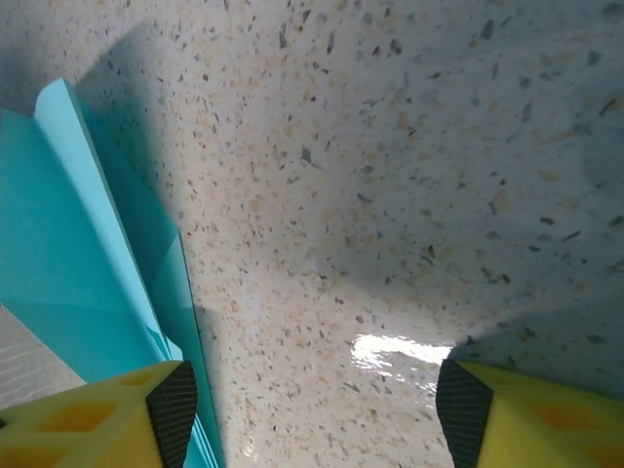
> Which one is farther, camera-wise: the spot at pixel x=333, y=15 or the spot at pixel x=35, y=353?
the spot at pixel x=35, y=353
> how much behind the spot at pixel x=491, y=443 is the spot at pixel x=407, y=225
2.3 cm
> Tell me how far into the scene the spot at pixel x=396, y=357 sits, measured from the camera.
10.1 cm
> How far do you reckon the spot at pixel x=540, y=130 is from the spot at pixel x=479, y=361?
5.1 cm
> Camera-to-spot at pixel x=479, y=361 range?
8.7 cm
